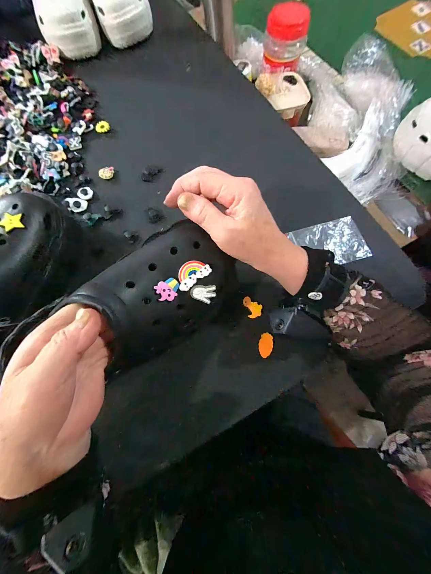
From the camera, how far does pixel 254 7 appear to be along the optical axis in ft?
2.483

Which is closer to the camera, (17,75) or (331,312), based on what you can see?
(331,312)

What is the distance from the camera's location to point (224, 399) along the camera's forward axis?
25.9cm

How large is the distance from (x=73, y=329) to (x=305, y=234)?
322 millimetres

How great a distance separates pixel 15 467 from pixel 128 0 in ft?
2.413

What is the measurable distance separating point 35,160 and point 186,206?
0.352 meters

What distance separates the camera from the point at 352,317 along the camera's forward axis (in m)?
0.222

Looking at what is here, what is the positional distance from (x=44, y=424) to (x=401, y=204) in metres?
0.679

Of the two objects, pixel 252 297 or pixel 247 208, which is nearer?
pixel 247 208

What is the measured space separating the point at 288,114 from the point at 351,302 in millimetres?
492

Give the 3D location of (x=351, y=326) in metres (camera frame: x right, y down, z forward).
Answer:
(0.146, 0.042, 0.224)

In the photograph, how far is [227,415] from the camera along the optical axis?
0.253 m

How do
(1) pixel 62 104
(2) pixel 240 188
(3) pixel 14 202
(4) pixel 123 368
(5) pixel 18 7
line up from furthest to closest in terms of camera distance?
(5) pixel 18 7, (1) pixel 62 104, (3) pixel 14 202, (4) pixel 123 368, (2) pixel 240 188

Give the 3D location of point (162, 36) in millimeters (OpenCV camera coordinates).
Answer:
(-123, -585, 484)

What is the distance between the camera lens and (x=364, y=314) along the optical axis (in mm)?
218

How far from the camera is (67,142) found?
37.7 cm

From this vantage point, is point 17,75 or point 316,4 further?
point 316,4

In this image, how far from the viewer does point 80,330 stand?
0.462 ft

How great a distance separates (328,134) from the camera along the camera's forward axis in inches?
18.70

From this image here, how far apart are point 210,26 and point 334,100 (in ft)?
1.073

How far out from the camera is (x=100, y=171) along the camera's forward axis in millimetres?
352

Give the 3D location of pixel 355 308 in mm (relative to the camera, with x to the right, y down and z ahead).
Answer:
(148, 23, 220)

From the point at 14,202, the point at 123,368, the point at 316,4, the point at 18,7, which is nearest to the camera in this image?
the point at 123,368
